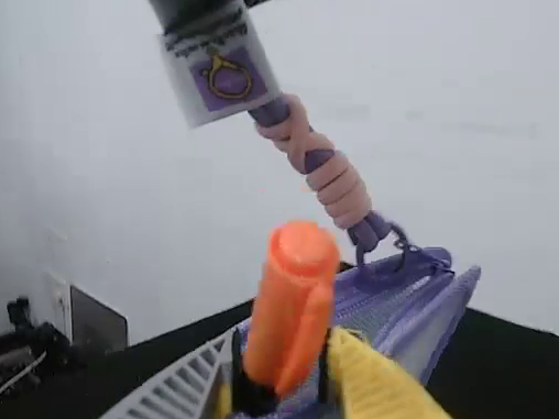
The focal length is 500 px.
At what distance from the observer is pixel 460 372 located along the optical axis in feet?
1.43

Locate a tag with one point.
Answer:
(220, 73)

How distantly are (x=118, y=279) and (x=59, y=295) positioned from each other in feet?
1.28

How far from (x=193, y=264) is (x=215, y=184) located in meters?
0.22

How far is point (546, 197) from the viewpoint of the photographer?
0.58m

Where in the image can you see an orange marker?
[287,300]

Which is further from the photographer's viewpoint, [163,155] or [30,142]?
[30,142]

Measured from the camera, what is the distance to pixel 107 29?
113.0 cm

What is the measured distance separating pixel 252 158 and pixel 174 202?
0.938 ft

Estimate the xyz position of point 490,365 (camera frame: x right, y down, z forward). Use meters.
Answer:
(0.187, 0.139, 0.447)

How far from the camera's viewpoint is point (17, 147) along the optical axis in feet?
5.23

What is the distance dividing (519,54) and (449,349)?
0.34 meters

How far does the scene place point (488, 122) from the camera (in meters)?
0.61

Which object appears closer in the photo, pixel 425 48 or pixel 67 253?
pixel 425 48

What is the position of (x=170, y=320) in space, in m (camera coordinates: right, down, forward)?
(-0.272, 0.276, 1.230)

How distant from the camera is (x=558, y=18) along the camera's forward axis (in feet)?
1.76

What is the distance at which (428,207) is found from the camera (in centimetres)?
67.7

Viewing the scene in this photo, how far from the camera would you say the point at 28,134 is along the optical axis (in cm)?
155.1

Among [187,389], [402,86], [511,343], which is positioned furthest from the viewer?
[402,86]
